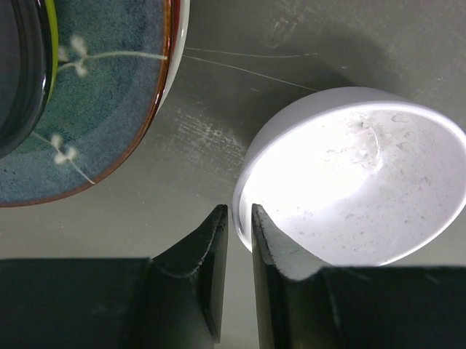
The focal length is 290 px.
Q1. Sideways move to line up with the dark teal speckled plate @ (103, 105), please. I need it in metres. Reply in plain English.
A1. 0.060 meters left or so.

Q2. Sideways move to line up with the white bowl @ (354, 170), please. I need it in metres. Reply in plain English.
A2. 0.071 meters right or so.

Q3. What is the projected distance from the fingertips to the dark teal speckled plate along the approach direction (metres)? Reply in plain English.
A3. Approximately 0.021 meters.

Q4. Quick check: fingertips to the white bowl @ (354, 170), along the approach axis, how far (metres)? Reply in plain English.
A4. 0.032 meters along the approach axis.

